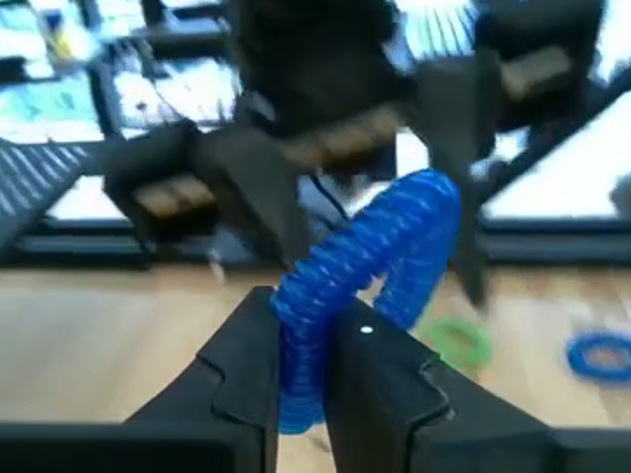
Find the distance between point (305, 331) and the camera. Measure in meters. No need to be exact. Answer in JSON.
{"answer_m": 0.09}

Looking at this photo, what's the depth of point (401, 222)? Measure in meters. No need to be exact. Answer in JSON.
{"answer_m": 0.09}

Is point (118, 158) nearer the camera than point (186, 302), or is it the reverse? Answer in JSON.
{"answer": "point (118, 158)"}

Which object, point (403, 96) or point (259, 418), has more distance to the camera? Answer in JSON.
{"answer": "point (403, 96)"}

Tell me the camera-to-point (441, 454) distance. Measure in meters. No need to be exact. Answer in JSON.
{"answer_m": 0.06}

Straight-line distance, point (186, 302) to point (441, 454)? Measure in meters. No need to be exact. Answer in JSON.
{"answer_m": 0.50}

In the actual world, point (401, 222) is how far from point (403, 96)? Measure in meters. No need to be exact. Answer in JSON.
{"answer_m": 0.14}

